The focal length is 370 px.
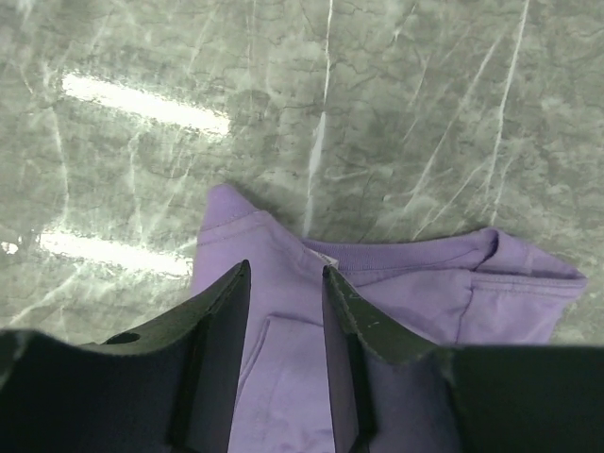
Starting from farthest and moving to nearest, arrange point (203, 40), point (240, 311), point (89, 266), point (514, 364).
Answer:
point (89, 266) → point (203, 40) → point (240, 311) → point (514, 364)

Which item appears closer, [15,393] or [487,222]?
[15,393]

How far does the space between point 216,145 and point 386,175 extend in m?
0.09

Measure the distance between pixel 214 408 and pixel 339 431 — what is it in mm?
31

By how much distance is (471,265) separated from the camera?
0.21m

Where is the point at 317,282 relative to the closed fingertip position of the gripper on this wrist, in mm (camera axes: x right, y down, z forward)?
(15, 11, 49)

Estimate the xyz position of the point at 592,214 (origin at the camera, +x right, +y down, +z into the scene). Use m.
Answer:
(0.174, -0.008, 0.218)

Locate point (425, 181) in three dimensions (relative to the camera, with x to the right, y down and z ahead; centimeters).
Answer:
(6.8, -2.6, 20.2)

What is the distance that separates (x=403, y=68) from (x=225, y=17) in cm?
9.0

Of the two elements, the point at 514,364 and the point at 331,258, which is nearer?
the point at 514,364

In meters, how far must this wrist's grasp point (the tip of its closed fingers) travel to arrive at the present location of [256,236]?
0.04

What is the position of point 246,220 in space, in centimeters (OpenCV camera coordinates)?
(-2.7, -0.4, 18.6)

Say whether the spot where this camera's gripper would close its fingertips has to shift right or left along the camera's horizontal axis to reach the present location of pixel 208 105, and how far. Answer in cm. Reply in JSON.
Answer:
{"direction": "left", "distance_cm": 3.9}

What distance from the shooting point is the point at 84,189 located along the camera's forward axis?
0.18 m

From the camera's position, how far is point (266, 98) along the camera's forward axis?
18.2cm

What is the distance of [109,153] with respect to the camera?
0.18m

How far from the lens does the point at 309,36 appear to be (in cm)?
17.7

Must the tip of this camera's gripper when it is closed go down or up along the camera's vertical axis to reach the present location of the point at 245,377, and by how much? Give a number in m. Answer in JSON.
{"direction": "down", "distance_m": 0.065}

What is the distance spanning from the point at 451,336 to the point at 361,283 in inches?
2.61

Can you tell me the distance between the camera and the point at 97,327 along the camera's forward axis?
202 millimetres

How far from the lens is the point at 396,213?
205mm

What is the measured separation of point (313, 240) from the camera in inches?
7.97

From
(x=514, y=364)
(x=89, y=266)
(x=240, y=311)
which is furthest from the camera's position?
(x=89, y=266)

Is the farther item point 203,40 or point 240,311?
point 203,40

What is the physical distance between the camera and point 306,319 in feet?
0.66

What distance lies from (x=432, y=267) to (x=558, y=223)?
8.3 centimetres

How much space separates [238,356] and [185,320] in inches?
1.59
